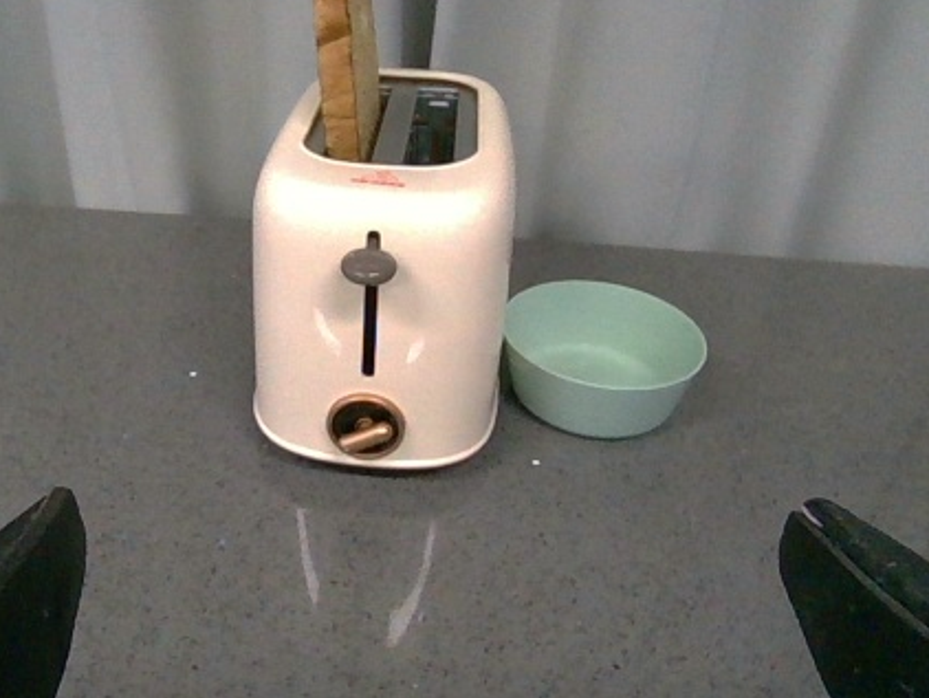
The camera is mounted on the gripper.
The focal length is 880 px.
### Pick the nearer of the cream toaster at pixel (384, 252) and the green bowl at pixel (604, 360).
The cream toaster

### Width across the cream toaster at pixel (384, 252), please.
~12.1 centimeters

